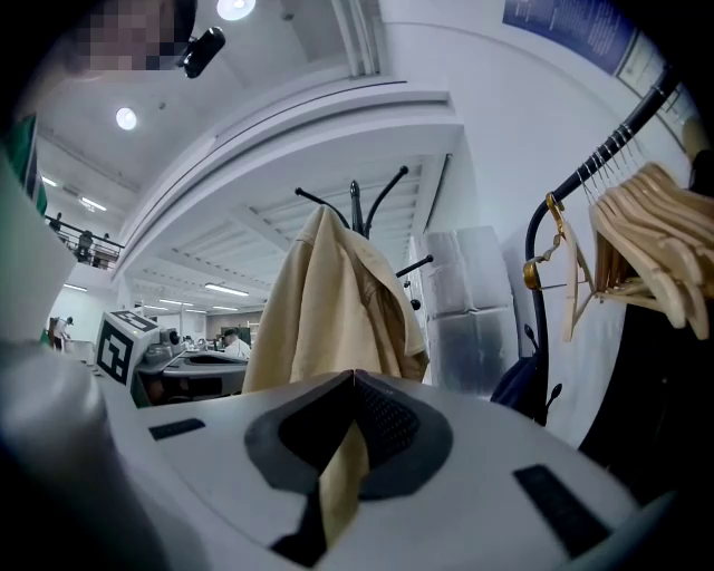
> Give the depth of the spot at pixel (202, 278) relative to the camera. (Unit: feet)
9.2
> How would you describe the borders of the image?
Dark and curved, with fisheye distortion
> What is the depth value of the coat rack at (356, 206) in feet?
1.5
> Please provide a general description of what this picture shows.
A wide-angle view from a gripper shows a beige garment draped on a black coat stand, with wooden hangers on a dark rail to the right and a bright, white indoor workspace in the background.
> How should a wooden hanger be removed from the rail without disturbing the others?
Lift its hook clear of the rail
